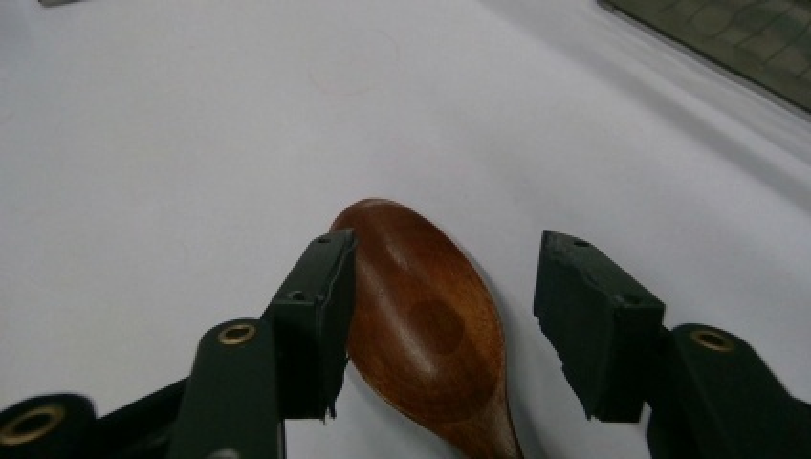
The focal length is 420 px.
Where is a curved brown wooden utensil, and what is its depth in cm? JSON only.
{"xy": [427, 339], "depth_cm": 9.1}
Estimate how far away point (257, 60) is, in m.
0.184
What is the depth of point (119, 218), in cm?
15.6
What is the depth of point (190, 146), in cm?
16.7
